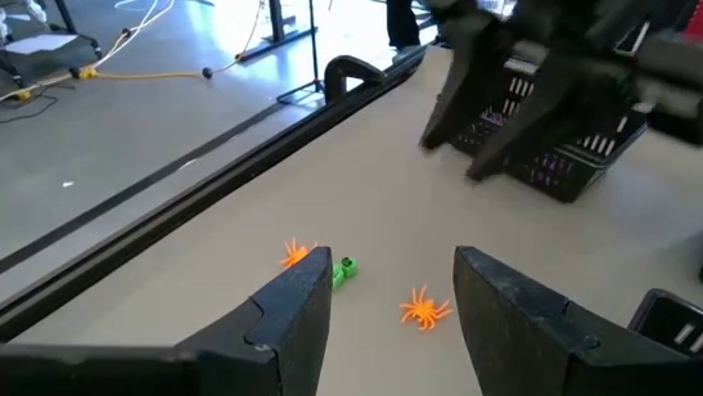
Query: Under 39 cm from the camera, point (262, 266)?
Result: yep
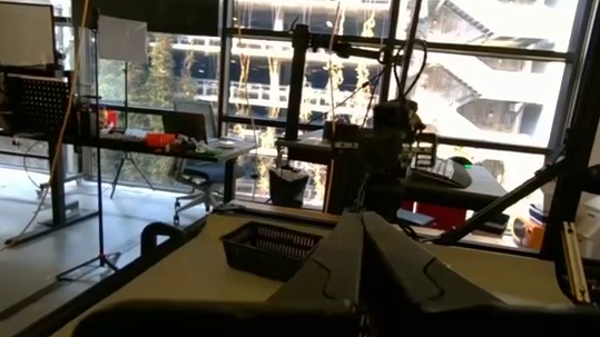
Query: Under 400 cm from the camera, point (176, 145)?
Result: yep
